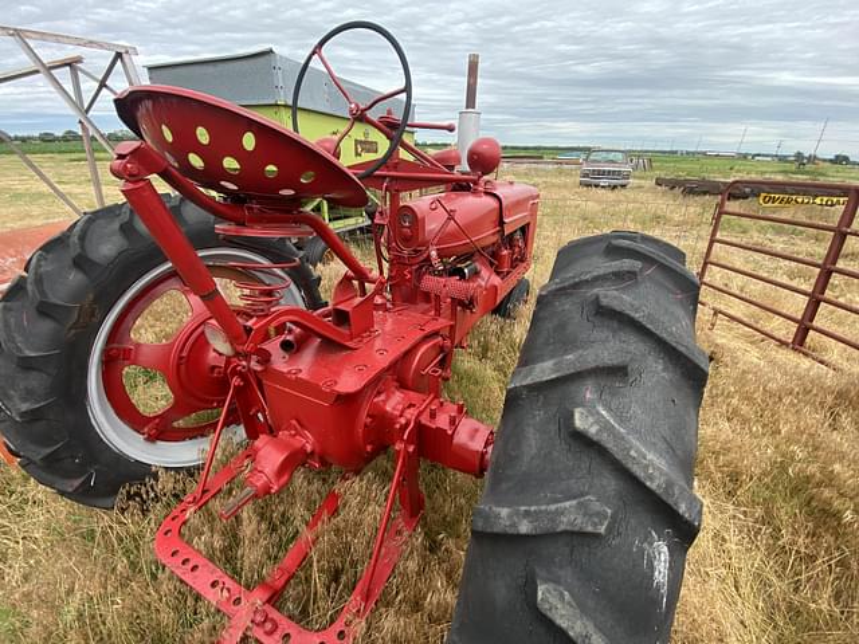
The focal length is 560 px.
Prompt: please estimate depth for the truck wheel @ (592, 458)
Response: The depth is 1125 mm.

